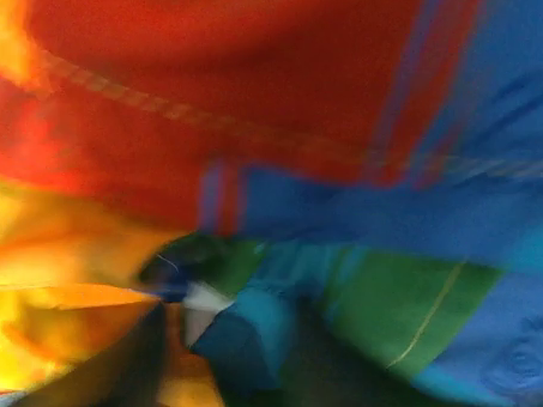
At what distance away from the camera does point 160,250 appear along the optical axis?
4.93 inches

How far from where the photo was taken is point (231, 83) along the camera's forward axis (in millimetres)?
101

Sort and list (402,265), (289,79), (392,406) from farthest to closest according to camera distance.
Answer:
(402,265) → (289,79) → (392,406)

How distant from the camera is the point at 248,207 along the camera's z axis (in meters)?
0.12

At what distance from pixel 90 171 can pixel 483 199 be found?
82mm

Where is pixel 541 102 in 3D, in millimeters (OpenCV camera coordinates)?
(43, -16, 88)

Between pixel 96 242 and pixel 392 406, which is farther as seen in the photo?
pixel 96 242

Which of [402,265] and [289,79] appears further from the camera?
[402,265]

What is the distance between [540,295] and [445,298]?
0.02 metres

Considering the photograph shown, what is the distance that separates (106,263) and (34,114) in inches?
1.54

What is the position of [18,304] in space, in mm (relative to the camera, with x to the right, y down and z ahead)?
(-76, 30, 149)

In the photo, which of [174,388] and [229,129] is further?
[174,388]

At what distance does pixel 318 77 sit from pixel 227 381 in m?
0.09

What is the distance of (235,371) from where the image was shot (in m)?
0.14

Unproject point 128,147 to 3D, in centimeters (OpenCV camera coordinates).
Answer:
(-3.1, -1.2, 11.2)

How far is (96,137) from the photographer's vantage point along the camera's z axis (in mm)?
112

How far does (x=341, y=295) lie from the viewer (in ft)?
0.40

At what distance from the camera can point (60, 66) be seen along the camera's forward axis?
0.344 ft

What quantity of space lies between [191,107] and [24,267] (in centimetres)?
6.2

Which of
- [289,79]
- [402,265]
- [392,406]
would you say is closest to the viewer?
[392,406]

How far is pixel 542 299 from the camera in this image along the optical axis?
11.9 cm

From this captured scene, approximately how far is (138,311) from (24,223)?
1.54 inches

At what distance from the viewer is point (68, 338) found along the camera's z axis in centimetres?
15.0
